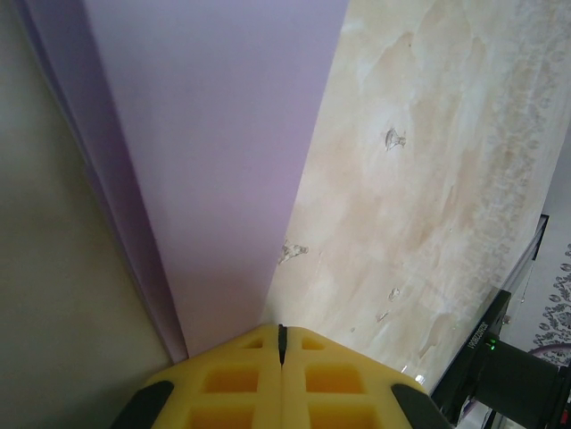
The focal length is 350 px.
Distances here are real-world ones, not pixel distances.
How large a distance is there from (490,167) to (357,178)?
0.494 feet

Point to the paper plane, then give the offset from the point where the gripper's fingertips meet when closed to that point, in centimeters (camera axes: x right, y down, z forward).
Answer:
[214, 161], offset (-1.2, -4.4, -3.2)

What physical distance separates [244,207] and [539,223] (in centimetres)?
58.5

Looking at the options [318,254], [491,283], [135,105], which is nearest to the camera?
[135,105]

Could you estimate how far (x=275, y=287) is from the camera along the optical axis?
0.296 feet

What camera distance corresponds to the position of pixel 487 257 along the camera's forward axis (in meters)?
0.282

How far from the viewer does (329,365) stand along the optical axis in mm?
71

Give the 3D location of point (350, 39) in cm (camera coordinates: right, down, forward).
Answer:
(1.7, -4.3, 8.4)

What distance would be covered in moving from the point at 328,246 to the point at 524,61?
0.186 meters

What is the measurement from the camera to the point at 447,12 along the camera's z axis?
11.6cm

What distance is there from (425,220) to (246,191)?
0.362ft

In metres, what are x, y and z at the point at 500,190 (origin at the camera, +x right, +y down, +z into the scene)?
(0.158, -0.019, 0.249)

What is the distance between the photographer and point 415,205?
142mm

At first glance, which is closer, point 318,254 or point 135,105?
point 135,105

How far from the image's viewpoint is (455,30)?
0.406 ft

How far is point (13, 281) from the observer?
0.156 ft

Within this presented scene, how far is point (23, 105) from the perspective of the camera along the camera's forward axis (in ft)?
0.141

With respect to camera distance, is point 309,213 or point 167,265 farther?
point 309,213
